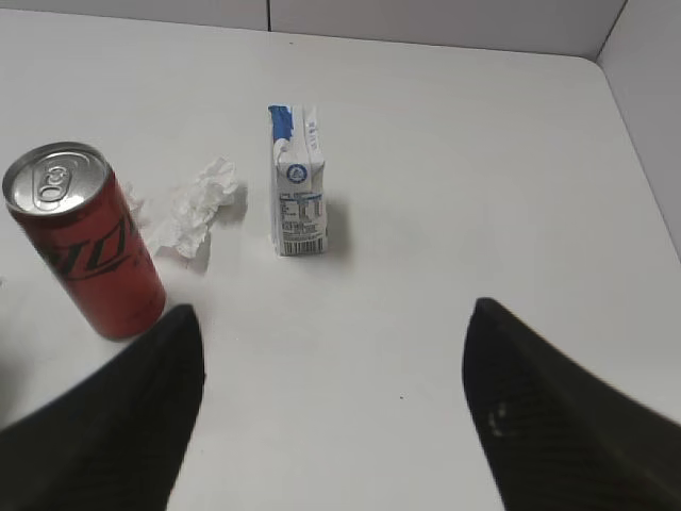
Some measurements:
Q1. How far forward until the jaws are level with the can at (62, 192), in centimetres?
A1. 16.1 cm

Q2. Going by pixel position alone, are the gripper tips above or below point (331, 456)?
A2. Above

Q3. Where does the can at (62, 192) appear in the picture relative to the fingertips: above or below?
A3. Above

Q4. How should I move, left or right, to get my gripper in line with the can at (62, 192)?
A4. Left

